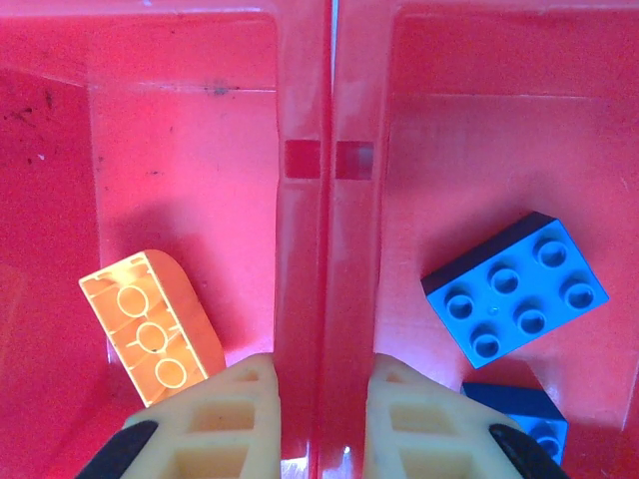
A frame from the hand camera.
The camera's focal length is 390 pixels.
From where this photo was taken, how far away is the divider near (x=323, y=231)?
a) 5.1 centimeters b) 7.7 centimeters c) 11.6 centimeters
b
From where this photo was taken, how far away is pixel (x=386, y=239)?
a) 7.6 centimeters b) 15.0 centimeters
b
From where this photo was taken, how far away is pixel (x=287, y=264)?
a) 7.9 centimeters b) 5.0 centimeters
a
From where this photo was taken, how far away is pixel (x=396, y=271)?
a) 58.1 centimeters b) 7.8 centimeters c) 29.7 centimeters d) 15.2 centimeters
d
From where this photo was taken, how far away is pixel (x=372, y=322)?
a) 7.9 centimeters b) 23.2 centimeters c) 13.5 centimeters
a
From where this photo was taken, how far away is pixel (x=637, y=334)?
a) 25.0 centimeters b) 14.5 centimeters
b
